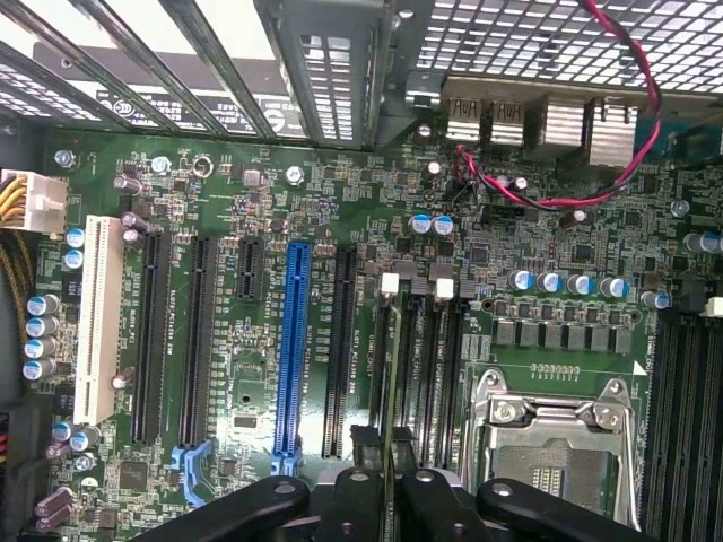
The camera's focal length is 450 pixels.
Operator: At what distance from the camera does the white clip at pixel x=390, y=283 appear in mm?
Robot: 177 millimeters
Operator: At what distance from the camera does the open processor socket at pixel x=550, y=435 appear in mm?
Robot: 189 millimeters
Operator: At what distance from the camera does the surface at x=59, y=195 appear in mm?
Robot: 187 millimeters
